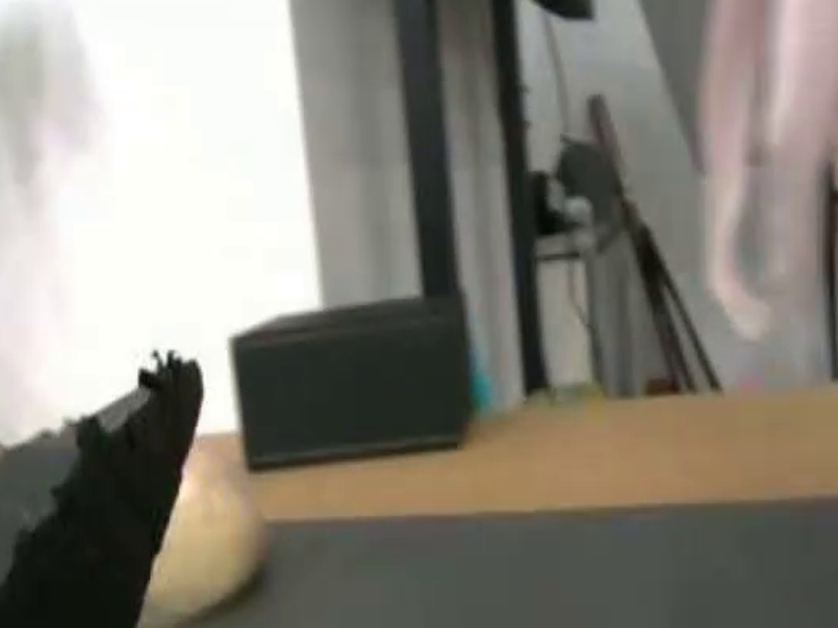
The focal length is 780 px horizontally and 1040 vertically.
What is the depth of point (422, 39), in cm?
88.6
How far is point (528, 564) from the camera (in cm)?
44.7
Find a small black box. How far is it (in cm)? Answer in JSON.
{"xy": [363, 377], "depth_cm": 69.7}
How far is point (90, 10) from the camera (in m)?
0.861
